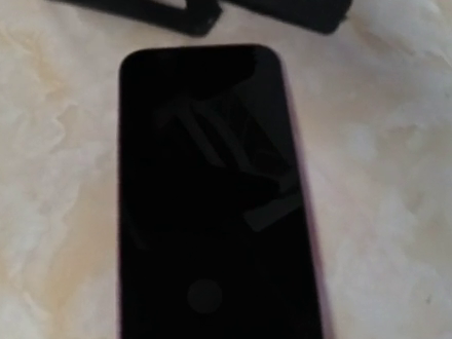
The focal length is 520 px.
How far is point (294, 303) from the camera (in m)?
0.18
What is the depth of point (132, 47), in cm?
24.1
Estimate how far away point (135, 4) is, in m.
0.23
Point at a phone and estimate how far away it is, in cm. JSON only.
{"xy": [221, 309], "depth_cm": 17.7}
